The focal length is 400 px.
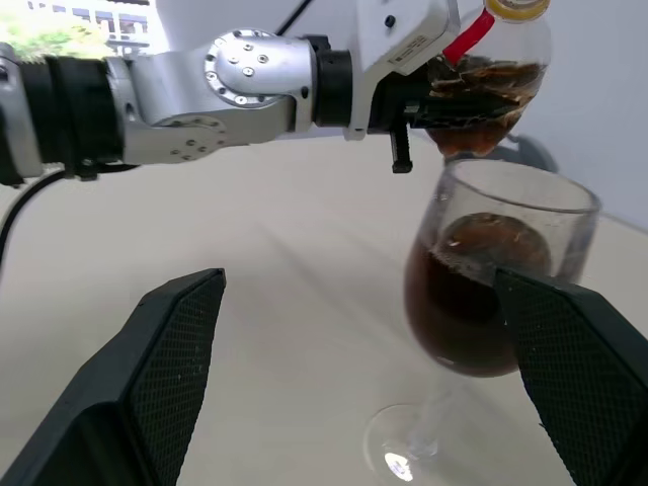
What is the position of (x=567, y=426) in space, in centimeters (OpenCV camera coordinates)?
(4.6, 3.5, 7.5)

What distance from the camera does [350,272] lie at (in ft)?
1.323

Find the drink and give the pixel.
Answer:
(456, 315)

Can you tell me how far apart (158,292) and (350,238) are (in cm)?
38.6

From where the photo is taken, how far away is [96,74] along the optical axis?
21.3 cm

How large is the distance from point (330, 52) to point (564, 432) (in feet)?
0.748

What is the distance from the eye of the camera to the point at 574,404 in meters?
0.073

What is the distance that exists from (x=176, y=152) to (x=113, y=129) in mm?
38

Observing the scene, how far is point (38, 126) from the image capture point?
8.08 inches

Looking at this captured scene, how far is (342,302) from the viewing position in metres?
0.365

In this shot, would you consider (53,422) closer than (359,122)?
Yes

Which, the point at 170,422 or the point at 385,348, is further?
the point at 385,348

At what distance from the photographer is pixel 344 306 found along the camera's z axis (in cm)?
35.9

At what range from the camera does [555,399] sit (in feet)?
0.257

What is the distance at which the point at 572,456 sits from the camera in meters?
0.073

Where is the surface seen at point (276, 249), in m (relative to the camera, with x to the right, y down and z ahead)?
(-0.047, 0.008, 0.426)

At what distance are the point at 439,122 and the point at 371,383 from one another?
187mm

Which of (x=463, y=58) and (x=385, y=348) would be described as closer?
(x=463, y=58)
